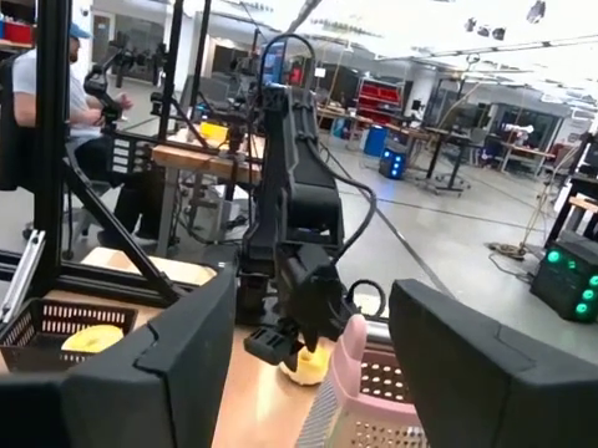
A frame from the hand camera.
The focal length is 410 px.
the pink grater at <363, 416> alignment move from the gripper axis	6 cm right, then 22 cm down
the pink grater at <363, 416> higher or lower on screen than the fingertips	lower
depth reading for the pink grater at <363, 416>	34 cm
